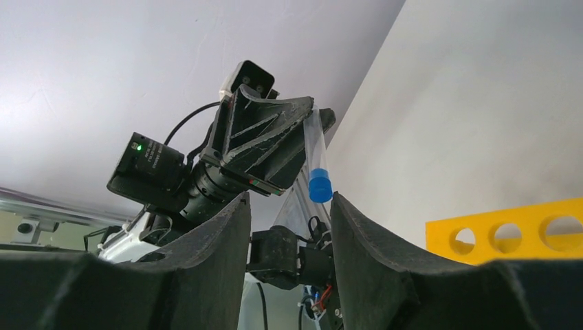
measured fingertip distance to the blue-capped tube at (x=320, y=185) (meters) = 0.02
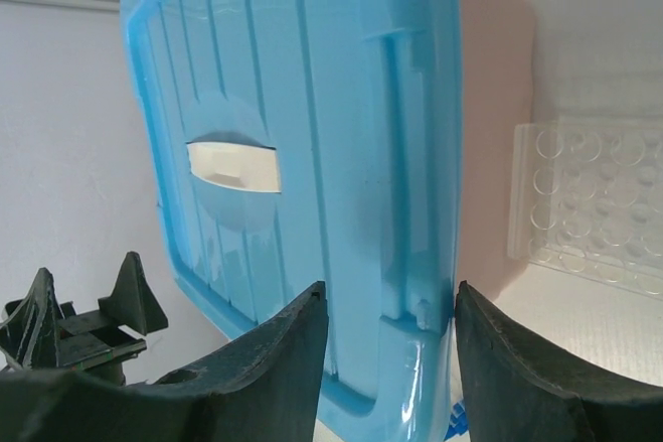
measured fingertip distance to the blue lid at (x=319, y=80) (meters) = 0.08
